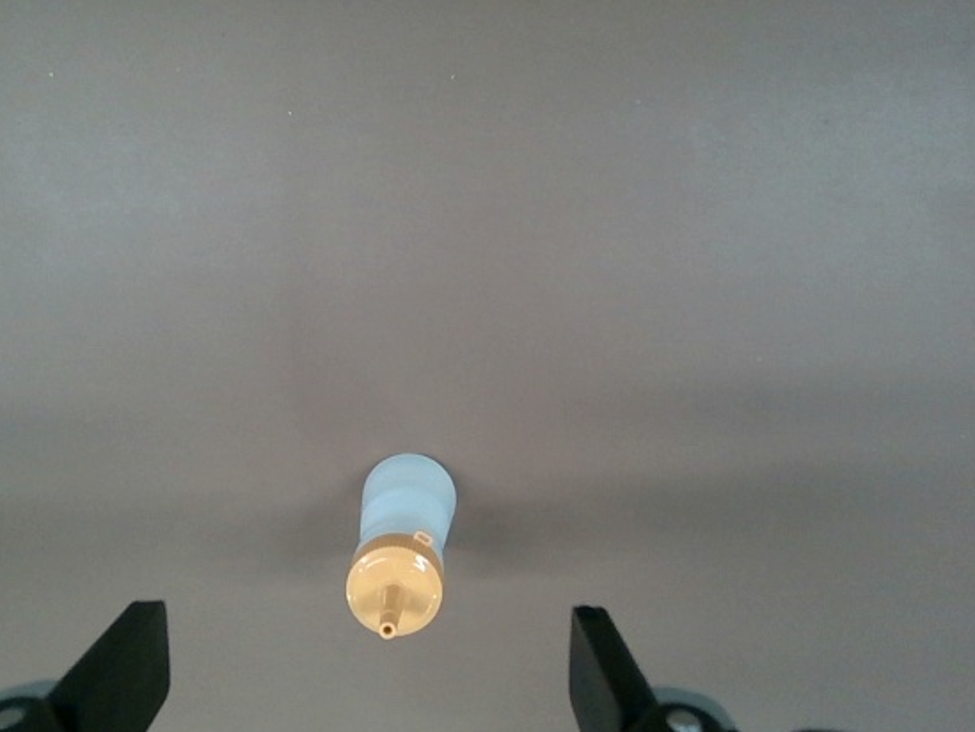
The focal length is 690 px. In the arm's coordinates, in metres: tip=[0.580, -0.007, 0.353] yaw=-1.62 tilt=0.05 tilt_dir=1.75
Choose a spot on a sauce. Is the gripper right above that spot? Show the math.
Sauce: pixel (407, 507)
Where the gripper would land: (423, 390)
Offset right in the picture ≈ -0.007 m
Offset up in the picture ≈ -0.060 m
Picture right, in the arm's axes = (cos(yaw), sin(yaw)) = (cos(-1.62), sin(-1.62)) = (-0.049, -0.999)
Picture up, in the arm's axes = (-sin(yaw), cos(yaw)) = (0.999, -0.049)
Move = offset right * picture right + offset up * picture up = -0.007 * (-0.049, -0.999) + (-0.060) * (0.999, -0.049) = (-0.060, 0.010) m
New position = tip + move = (0.580, -0.007) + (-0.060, 0.010) = (0.520, 0.003) m
Length of the move = sqrt((-0.060)^2 + 0.010^2) = 0.061 m
Lined up (within 0.02 m)? 0.061 >= 0.02, so no
